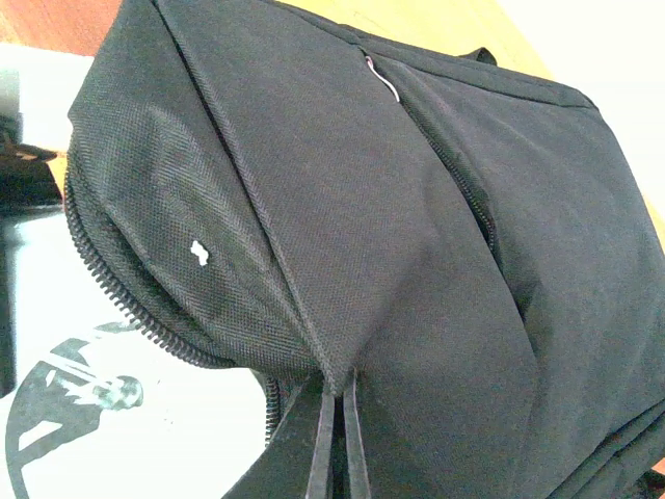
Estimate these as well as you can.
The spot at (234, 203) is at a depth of 0.10m.
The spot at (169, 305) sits 0.10m from the camera.
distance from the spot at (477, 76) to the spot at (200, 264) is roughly 0.27m
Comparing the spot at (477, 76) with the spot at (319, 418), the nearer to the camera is the spot at (319, 418).
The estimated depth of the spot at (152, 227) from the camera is 0.10m.
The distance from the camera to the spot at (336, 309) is 0.11m.
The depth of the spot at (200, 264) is 0.10m.
